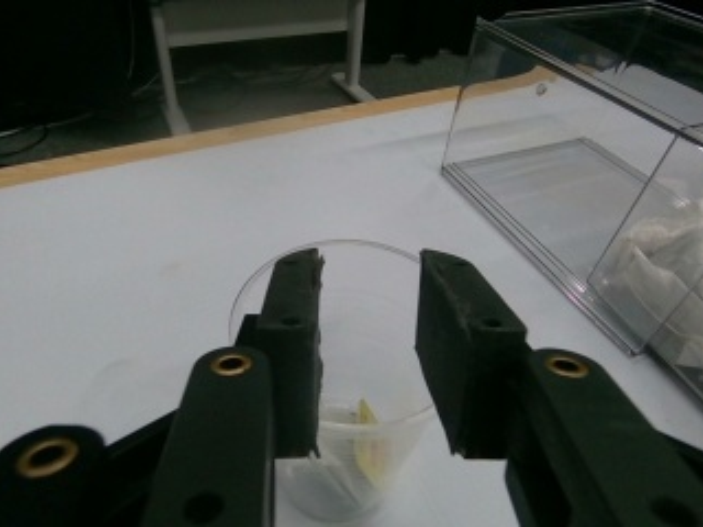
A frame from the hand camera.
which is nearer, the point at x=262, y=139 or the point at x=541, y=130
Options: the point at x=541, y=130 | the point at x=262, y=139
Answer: the point at x=541, y=130
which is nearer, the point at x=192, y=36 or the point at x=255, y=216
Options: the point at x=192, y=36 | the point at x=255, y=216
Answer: the point at x=255, y=216
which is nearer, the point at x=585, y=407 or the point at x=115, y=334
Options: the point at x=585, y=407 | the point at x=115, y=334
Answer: the point at x=585, y=407
